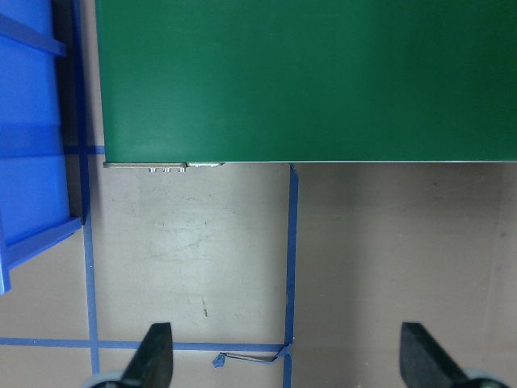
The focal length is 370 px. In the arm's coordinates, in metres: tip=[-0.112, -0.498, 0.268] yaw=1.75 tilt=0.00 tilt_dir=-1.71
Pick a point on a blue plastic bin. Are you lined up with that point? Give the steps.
Blue plastic bin: at (36, 221)
Where the gripper would land: (274, 218)
Gap right in the picture ≈ -0.234 m
Gap up in the picture ≈ 0.014 m
Picture right, in the arm's axes = (cos(yaw), sin(yaw)) = (cos(1.75), sin(1.75)) = (-0.178, 0.984)
Picture up, in the arm's axes = (-sin(yaw), cos(yaw)) = (-0.984, -0.178)
Move = gap right * picture right + gap up * picture up = -0.234 * (-0.178, 0.984) + 0.014 * (-0.984, -0.178) = (0.028, -0.233) m
Target = tip + move = (-0.112, -0.498) + (0.028, -0.233) = (-0.084, -0.731) m
Distance to move = sqrt(0.028^2 + (-0.233)^2) = 0.235 m
Lined up (within 0.02 m)? 0.235 >= 0.02, so no
